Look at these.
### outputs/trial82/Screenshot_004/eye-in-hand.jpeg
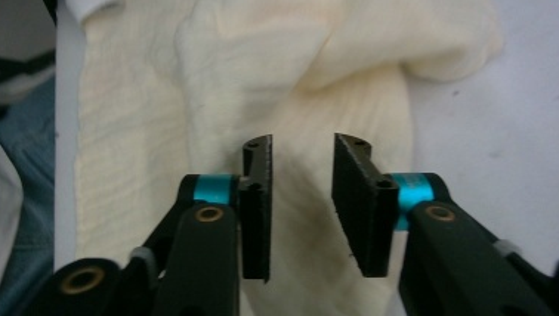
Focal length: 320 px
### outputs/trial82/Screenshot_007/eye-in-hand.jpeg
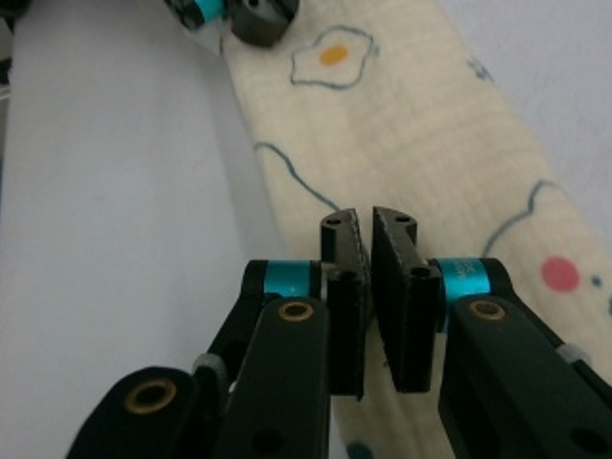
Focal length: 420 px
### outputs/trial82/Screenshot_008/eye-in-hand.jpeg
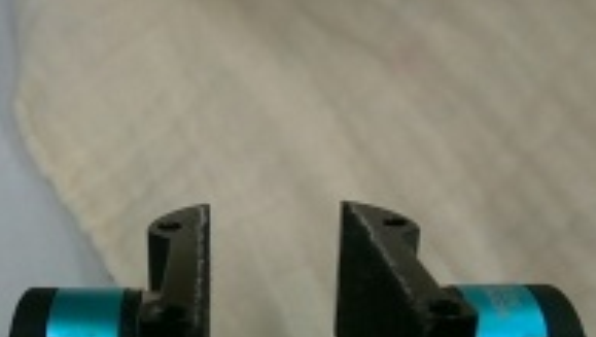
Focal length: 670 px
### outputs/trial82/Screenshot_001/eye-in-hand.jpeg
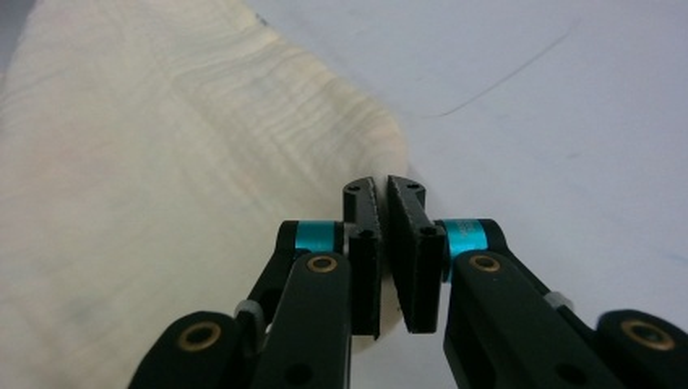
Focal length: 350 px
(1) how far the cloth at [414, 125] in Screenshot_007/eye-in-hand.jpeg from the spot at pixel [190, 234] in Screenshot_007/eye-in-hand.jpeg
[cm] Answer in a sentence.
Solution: Going straight from the cloth at [414, 125] in Screenshot_007/eye-in-hand.jpeg to the spot at pixel [190, 234] in Screenshot_007/eye-in-hand.jpeg covers 8.3 cm.
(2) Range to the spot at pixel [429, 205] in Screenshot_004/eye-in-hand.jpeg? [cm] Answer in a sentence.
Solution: The spot at pixel [429, 205] in Screenshot_004/eye-in-hand.jpeg lies at roughly 7.3 cm from the camera.
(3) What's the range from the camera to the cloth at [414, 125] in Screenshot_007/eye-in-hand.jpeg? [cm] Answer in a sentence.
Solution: In camera coordinates, the cloth at [414, 125] in Screenshot_007/eye-in-hand.jpeg has a depth of 12.6 cm.
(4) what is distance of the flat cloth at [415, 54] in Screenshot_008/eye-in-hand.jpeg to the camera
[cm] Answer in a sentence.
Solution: The flat cloth at [415, 54] in Screenshot_008/eye-in-hand.jpeg appears at a camera distance of 16.8 cm.
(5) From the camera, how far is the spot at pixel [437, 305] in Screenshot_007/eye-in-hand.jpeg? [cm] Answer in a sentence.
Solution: The camera is separated from the spot at pixel [437, 305] in Screenshot_007/eye-in-hand.jpeg by 7.2 cm.
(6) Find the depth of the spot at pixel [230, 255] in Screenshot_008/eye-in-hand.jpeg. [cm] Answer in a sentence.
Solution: From where the picture was taken, the spot at pixel [230, 255] in Screenshot_008/eye-in-hand.jpeg is about 13.5 cm away.
